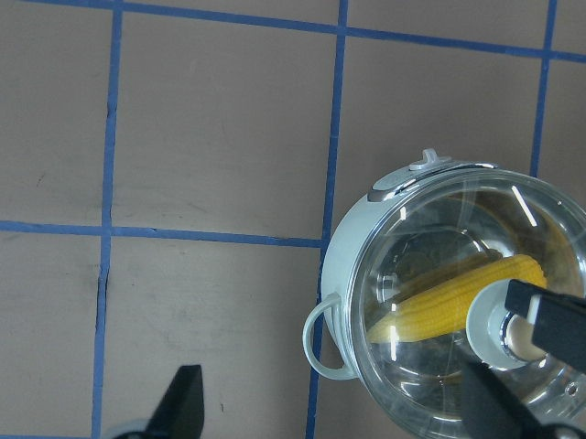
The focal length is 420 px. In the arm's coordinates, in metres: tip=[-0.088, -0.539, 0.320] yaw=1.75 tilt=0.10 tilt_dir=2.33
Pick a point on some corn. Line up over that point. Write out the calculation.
Corn: pixel (434, 313)
Where the gripper would land: (282, 258)
Offset right in the image: about 0.138 m
Offset up in the image: about -0.044 m
Image right, in the arm's axes = (cos(yaw), sin(yaw)) = (cos(1.75), sin(1.75)) = (-0.178, 0.984)
Image up, in the arm's axes = (-sin(yaw), cos(yaw)) = (-0.984, -0.178)
Move = offset right * image right + offset up * image up = 0.138 * (-0.178, 0.984) + (-0.044) * (-0.984, -0.178) = (0.019, 0.144) m
Target = tip + move = (-0.088, -0.539) + (0.019, 0.144) = (-0.069, -0.395) m
Length of the move = sqrt(0.019^2 + 0.144^2) = 0.145 m
Lined up before moving (within 0.02 m)? 0.145 >= 0.02, so no
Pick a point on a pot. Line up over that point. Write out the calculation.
Pot: pixel (442, 224)
Where the gripper would land: (282, 258)
Offset right in the image: about 0.164 m
Offset up in the image: about 0.037 m
Image right, in the arm's axes = (cos(yaw), sin(yaw)) = (cos(1.75), sin(1.75)) = (-0.178, 0.984)
Image up, in the arm's axes = (-sin(yaw), cos(yaw)) = (-0.984, -0.178)
Move = offset right * image right + offset up * image up = 0.164 * (-0.178, 0.984) + 0.037 * (-0.984, -0.178) = (-0.066, 0.155) m
Target = tip + move = (-0.088, -0.539) + (-0.066, 0.155) = (-0.154, -0.384) m
Length of the move = sqrt((-0.066)^2 + 0.155^2) = 0.168 m
Lined up before moving (within 0.02 m)? 0.168 >= 0.02, so no
